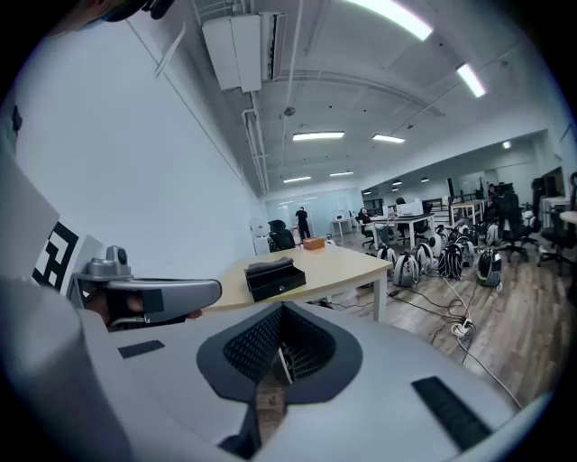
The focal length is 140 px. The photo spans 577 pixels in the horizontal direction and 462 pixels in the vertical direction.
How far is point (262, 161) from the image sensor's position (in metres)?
3.076

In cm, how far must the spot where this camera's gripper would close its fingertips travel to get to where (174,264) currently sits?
73.4

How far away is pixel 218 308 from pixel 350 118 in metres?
4.471

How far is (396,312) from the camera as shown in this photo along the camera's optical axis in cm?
100.6

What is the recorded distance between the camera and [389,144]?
3.666 metres

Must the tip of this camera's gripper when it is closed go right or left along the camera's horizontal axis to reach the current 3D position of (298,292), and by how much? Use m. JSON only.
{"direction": "right", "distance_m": 0.055}

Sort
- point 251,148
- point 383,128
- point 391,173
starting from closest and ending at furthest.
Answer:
1. point 251,148
2. point 383,128
3. point 391,173

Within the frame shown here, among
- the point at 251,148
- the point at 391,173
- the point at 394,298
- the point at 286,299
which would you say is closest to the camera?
the point at 286,299

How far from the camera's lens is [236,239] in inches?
67.43

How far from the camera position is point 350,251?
0.908 meters

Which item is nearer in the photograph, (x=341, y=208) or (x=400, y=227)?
(x=400, y=227)

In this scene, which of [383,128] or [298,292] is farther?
[383,128]

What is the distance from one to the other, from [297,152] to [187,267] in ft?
15.233

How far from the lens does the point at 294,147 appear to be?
3.842 m

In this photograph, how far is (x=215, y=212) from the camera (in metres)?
1.226

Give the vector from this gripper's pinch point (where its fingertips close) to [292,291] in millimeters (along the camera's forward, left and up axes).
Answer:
(420, -30, -185)

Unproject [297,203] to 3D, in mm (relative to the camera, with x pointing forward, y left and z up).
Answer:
(4956, -380, 1109)

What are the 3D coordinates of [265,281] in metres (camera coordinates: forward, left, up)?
(0.637, 0.104, -0.232)

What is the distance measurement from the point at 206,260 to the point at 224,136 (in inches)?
77.63

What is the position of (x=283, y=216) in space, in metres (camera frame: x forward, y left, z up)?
(4.941, 0.120, 0.633)

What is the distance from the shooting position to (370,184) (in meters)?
4.562

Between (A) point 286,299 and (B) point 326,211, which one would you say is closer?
(A) point 286,299

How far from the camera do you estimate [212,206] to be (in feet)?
3.811

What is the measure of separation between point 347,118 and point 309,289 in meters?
4.187

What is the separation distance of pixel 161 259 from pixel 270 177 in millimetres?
5024

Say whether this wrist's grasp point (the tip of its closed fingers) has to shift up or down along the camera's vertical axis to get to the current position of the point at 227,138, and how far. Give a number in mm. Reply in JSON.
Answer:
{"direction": "up", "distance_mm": 1689}

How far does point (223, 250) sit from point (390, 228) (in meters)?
3.824
